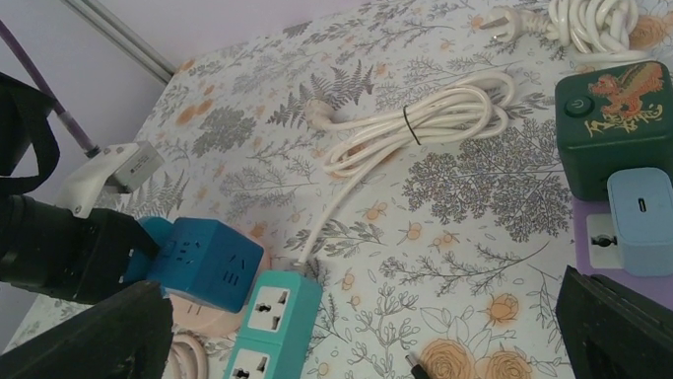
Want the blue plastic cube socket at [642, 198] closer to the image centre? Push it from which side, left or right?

Right

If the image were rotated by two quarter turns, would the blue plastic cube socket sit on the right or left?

Left

